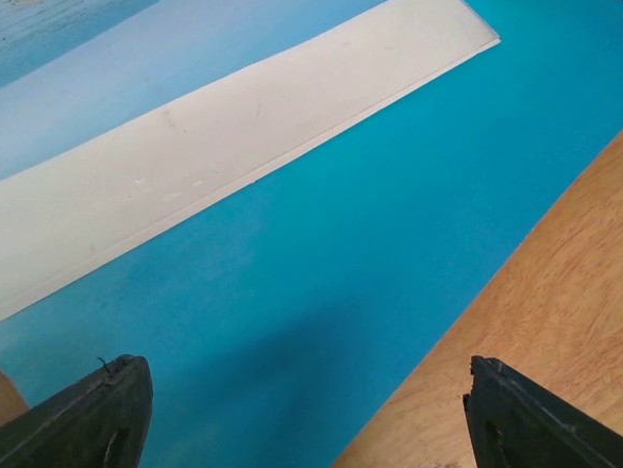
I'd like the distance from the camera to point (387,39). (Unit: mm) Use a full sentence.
Point (387,39) is at a depth of 202 mm.
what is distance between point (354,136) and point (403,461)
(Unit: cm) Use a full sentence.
The direct distance between point (354,136) and point (403,461) works out to 12.7 cm.
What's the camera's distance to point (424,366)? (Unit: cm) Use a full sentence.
The distance from the camera to point (424,366) is 15.5 cm.
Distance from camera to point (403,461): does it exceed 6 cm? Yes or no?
Yes.
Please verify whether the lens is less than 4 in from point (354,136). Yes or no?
No.
